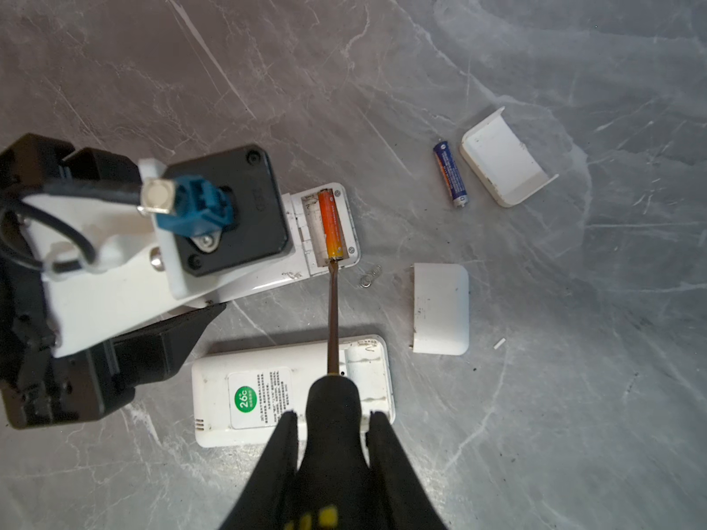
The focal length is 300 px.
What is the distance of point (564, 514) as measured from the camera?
0.617ft

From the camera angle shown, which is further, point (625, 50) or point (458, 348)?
point (625, 50)

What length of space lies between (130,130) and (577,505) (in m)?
0.393

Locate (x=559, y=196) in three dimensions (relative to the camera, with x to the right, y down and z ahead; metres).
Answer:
(0.135, -0.043, 0.205)

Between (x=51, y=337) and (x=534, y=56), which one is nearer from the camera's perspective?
(x=51, y=337)

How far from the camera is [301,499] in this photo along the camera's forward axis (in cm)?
6.6

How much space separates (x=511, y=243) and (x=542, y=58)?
126 mm

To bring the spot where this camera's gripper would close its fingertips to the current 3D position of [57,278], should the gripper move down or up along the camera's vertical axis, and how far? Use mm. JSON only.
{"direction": "up", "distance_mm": 44}

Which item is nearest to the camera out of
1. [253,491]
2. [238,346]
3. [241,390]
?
[253,491]

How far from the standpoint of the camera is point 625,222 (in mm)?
202

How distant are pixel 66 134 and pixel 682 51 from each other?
1.510ft

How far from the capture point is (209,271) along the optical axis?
0.081 m

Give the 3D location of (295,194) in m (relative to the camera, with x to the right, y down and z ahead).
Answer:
(-0.039, -0.045, 0.196)

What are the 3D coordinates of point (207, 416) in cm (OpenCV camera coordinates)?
(-9.4, 9.1, 18.7)

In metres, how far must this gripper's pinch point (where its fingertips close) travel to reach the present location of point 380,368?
0.103

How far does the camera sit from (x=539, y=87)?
0.699 feet

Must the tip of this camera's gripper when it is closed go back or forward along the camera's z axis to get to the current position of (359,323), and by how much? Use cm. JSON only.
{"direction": "forward", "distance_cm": 10.9}

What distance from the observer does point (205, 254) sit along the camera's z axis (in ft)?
0.265

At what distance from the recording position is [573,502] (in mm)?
188

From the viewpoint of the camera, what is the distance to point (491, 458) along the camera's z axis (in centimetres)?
19.3

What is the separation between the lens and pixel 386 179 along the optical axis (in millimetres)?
213

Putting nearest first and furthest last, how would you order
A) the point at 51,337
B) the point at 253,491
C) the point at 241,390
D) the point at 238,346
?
1. the point at 253,491
2. the point at 51,337
3. the point at 241,390
4. the point at 238,346

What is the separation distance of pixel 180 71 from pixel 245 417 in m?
0.252

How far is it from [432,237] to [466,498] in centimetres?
15.3

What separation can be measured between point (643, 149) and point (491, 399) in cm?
18.1

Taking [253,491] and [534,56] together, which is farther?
[534,56]

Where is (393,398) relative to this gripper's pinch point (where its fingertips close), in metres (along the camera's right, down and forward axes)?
(0.032, 0.031, 0.098)
